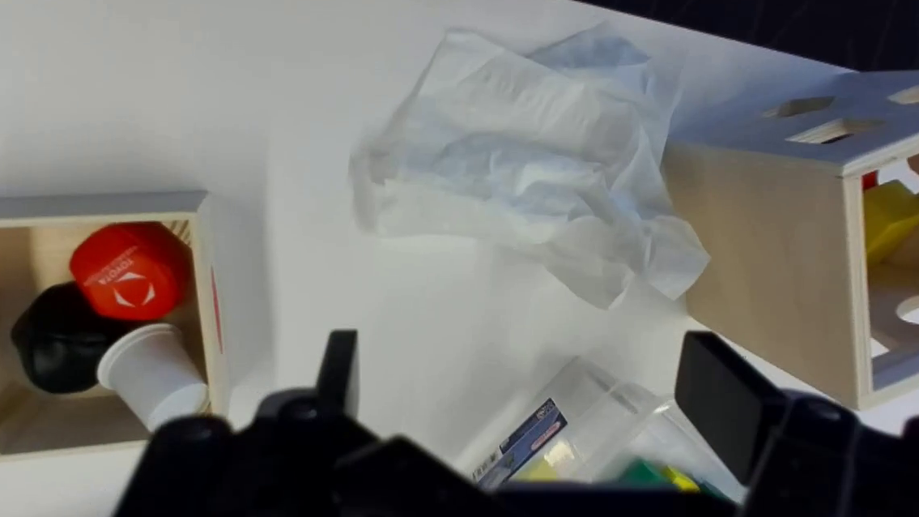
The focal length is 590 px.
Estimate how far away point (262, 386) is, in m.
0.406
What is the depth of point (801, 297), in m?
0.330
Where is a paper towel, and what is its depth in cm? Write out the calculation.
Position in the image: (523, 162)
Endpoints: (351, 176), (659, 163)
Size in pixels = sqrt((659 - 351)^2 + (176 - 163)^2) = 308 px
True size ≈ 20.0 cm
Distance from the camera = focal length * true size / size in pixels = 590 * 20.0 / 308 = 38.3 cm
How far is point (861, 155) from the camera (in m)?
0.272
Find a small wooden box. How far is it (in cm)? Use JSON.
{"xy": [61, 211], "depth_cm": 30.9}
